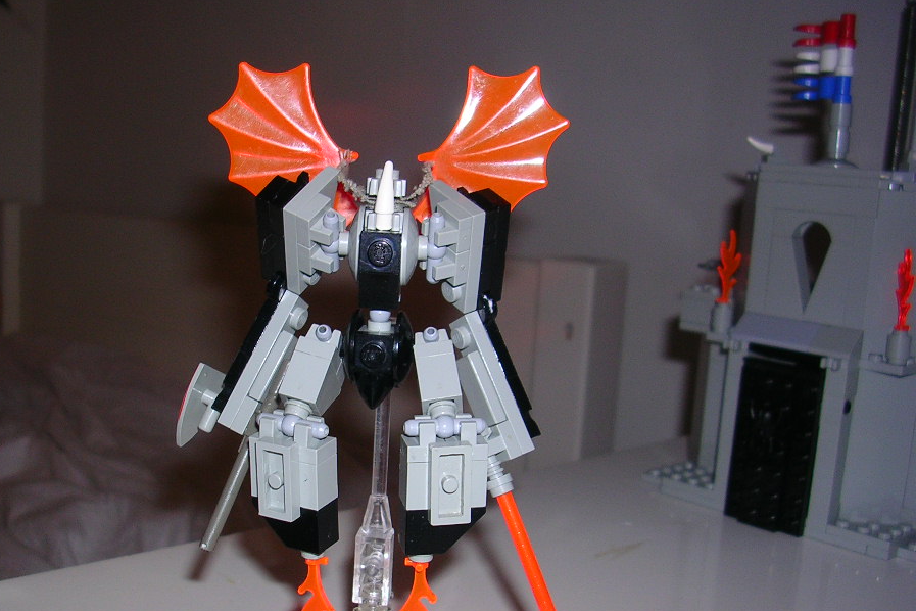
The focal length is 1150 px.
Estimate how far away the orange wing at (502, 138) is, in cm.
24.7
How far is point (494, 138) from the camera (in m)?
0.24
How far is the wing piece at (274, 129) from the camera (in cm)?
25.2
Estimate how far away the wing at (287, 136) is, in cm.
25.2
